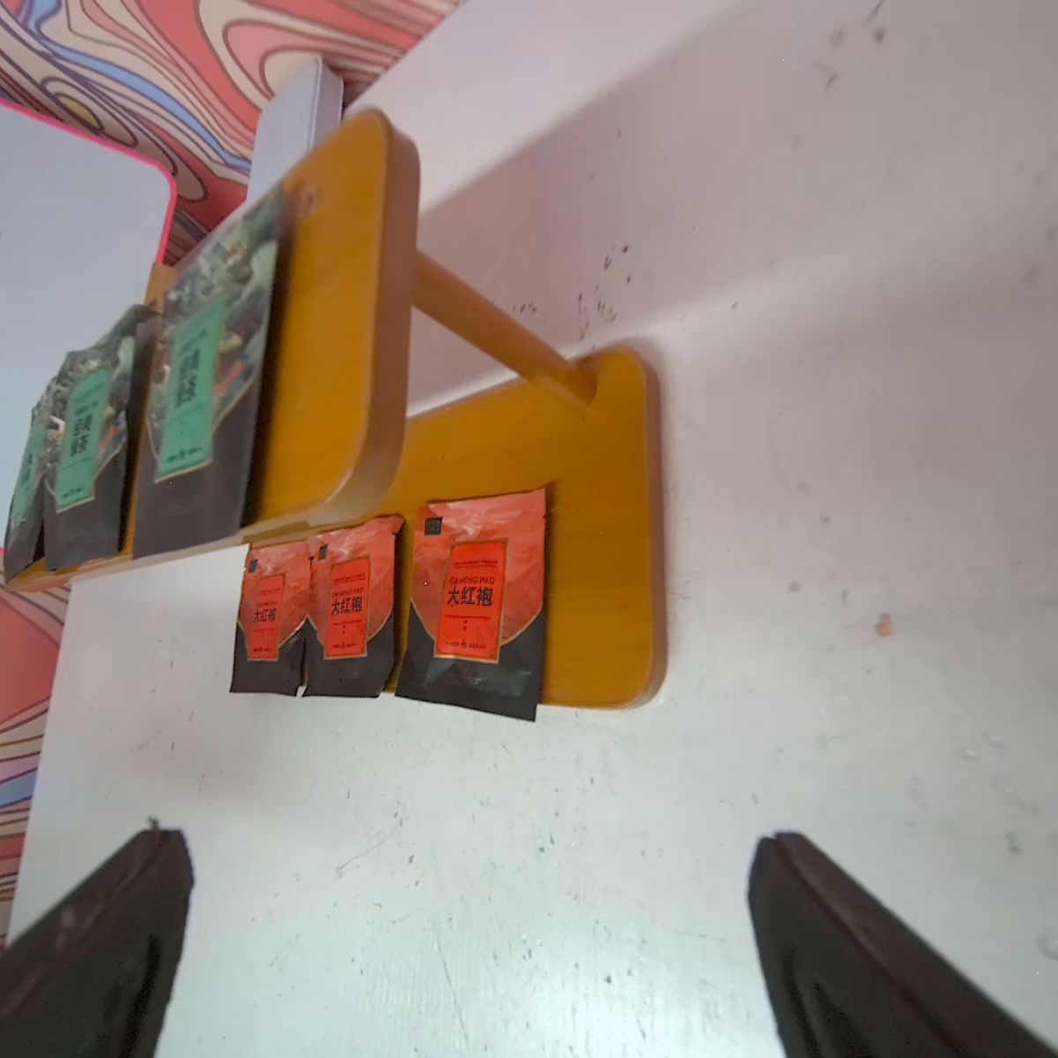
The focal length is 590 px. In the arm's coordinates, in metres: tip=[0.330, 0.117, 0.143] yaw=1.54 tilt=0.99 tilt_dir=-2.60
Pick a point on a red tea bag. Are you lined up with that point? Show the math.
Red tea bag: pixel (475, 616)
Going straight down, the gripper lands at: (743, 804)
Error right in the picture ≈ -0.105 m
Error up in the picture ≈ 0.067 m
Picture right, in the arm's axes = (cos(yaw), sin(yaw)) = (cos(1.54), sin(1.54)) = (0.031, 1.000)
Picture up, in the arm's axes = (-sin(yaw), cos(yaw)) = (-1.000, 0.031)
Move = error right × picture right + error up × picture up = -0.105 × (0.031, 1.000) + 0.067 × (-1.000, 0.031) = (-0.070, -0.103) m
Target = tip + move = (0.330, 0.117) + (-0.070, -0.103) = (0.260, 0.014) m
Distance to move = √((-0.070)² + (-0.103)²) = 0.125 m
Lined up (within 0.02 m)? 0.125 ≥ 0.02, so no
